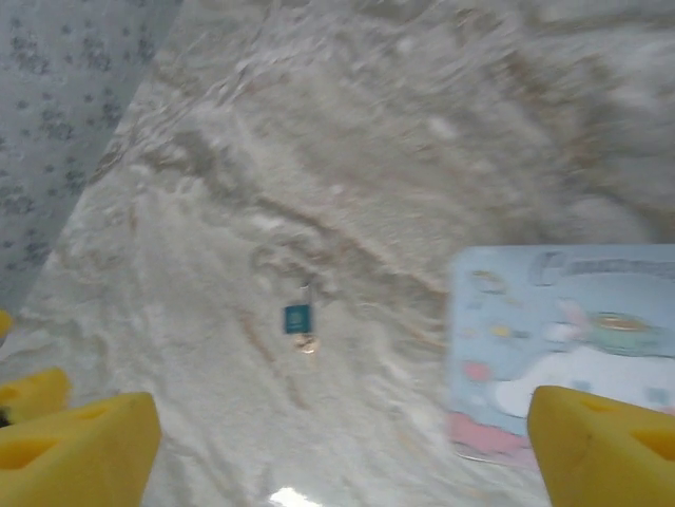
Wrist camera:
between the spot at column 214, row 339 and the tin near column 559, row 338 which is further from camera the spot at column 214, row 339
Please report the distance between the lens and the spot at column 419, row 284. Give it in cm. approximately 35.0 cm
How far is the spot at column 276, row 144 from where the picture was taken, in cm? approximately 45.0 cm
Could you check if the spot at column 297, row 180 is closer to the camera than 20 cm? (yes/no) no
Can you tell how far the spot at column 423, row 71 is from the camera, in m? approximately 0.409 m
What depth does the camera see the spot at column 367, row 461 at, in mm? approximately 324 mm
